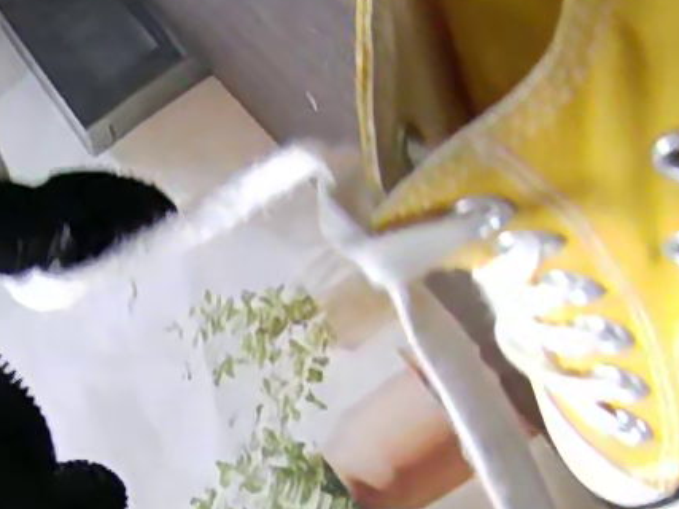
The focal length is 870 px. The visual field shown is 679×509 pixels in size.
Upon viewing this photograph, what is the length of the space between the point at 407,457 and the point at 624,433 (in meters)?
0.330

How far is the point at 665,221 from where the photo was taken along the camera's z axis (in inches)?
5.31

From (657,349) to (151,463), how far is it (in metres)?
0.448

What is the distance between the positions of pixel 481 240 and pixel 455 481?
0.378 meters

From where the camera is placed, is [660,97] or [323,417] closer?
[660,97]

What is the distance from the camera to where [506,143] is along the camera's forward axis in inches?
4.90

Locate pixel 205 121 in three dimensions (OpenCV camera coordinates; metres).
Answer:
(-0.107, -0.102, 0.700)

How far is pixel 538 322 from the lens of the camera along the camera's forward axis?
6.66 inches

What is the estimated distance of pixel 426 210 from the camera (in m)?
0.137

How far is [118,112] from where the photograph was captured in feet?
2.304

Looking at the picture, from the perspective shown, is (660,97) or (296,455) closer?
(660,97)

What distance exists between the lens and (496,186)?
0.435ft

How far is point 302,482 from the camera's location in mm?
521

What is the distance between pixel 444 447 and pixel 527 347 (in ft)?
1.105

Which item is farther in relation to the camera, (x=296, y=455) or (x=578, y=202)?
(x=296, y=455)

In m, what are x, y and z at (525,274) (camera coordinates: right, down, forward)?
(0.030, 0.004, 0.155)

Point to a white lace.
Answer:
(252, 191)

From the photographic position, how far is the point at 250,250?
620 mm
